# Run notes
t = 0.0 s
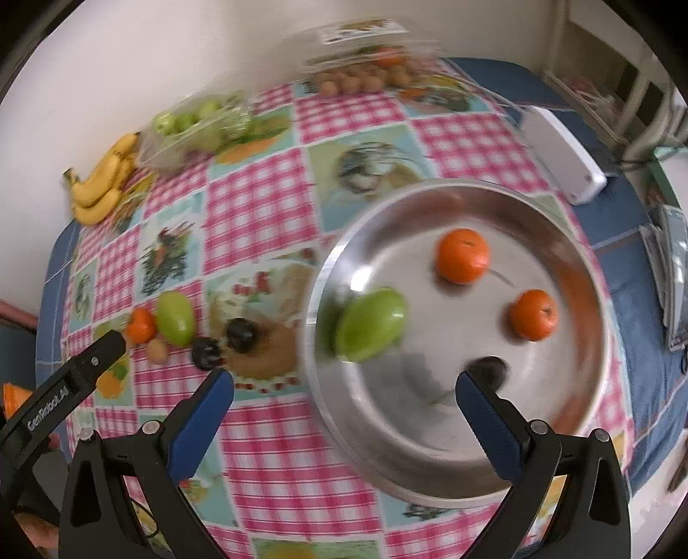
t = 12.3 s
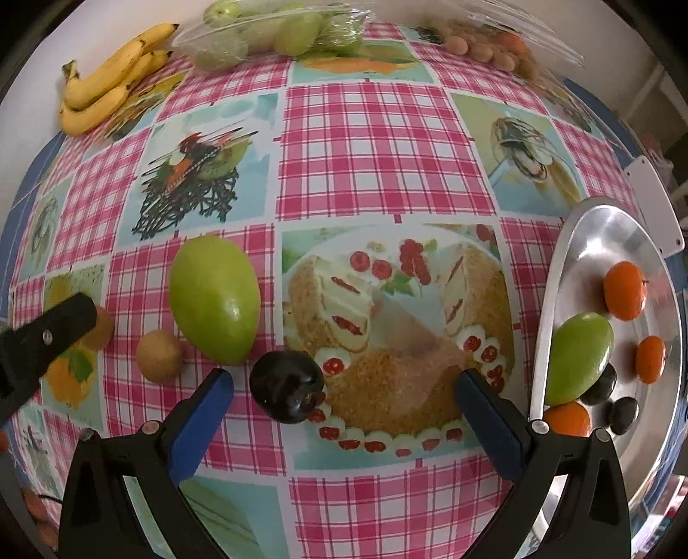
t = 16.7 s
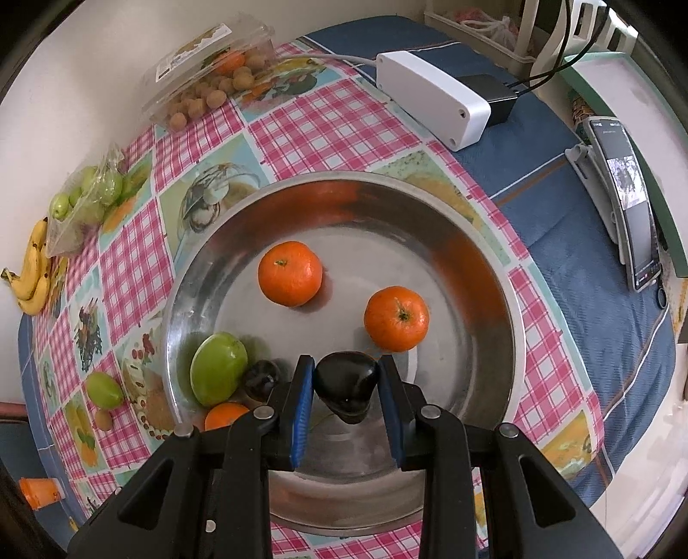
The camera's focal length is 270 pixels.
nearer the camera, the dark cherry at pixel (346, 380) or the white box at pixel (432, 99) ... the dark cherry
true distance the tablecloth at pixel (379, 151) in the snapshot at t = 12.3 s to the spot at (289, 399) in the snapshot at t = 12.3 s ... 137 mm
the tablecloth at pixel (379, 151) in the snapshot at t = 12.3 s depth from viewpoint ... 136 mm
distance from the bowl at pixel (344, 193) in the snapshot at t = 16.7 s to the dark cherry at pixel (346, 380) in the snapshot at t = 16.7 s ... 115 mm
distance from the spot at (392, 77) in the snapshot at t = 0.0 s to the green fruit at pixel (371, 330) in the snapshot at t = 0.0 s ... 327 mm
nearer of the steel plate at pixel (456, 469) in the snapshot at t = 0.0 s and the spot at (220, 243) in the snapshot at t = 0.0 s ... the steel plate at pixel (456, 469) in the snapshot at t = 0.0 s
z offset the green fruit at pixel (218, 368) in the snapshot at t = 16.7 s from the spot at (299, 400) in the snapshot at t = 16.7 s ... 63 mm
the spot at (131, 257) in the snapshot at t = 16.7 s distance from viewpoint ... 215 mm
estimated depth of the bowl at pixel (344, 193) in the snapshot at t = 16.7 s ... 161 mm
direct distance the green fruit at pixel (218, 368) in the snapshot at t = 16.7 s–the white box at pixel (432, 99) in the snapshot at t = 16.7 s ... 251 mm
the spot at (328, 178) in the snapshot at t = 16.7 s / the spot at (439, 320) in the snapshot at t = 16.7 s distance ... 114 mm
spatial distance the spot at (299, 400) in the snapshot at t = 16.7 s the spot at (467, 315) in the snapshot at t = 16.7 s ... 117 mm
